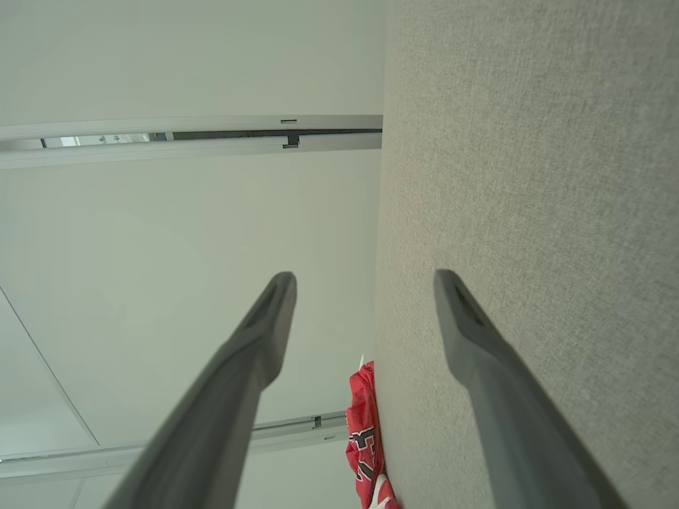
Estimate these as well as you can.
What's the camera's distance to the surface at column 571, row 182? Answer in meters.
0.145
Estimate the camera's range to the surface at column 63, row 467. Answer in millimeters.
1175
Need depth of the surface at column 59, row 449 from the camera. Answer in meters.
1.180
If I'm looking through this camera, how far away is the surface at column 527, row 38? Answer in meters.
0.159
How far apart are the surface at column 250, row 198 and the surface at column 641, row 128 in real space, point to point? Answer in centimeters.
83.9
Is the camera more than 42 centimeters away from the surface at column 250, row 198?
Yes.
